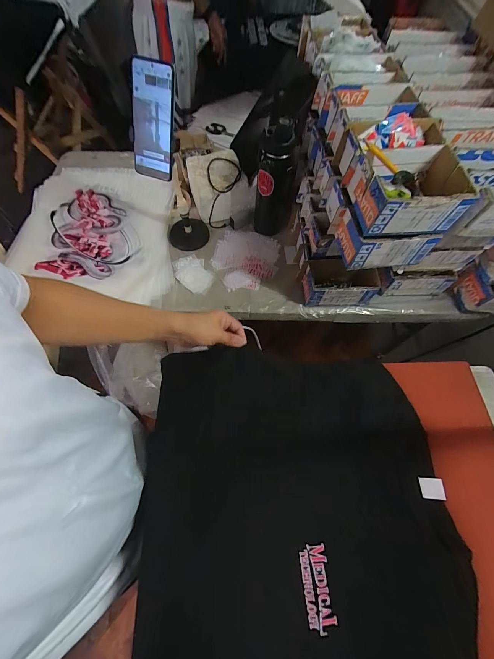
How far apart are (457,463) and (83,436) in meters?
0.54

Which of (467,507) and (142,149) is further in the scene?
(142,149)

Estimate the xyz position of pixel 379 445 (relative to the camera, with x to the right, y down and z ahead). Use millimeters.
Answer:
(201, 176, 425)

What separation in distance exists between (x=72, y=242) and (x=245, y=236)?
0.47 metres

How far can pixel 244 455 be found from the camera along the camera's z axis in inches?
17.82

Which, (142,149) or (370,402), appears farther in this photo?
(142,149)

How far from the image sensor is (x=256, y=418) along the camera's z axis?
46.5 centimetres

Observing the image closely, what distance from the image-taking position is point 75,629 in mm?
345

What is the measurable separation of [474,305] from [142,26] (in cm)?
173.3

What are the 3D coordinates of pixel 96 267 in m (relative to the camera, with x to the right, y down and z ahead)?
(-0.387, -0.160, 0.705)

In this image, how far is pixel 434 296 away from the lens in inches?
28.65

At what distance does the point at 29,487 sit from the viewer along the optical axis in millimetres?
210

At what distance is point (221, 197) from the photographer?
2.451ft

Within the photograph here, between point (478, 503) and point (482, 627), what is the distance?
0.14 meters

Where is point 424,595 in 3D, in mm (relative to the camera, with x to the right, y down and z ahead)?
(226, 339, 359)

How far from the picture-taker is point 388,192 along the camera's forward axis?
0.49 meters

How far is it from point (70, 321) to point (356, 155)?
51.0 centimetres

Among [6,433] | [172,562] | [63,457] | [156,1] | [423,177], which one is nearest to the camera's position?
[6,433]

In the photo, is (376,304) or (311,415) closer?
(311,415)

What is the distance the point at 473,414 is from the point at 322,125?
2.052 feet

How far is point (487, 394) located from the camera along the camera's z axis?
19.41 inches

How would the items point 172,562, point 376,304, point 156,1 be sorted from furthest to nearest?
point 156,1 → point 376,304 → point 172,562

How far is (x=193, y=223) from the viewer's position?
0.78 meters
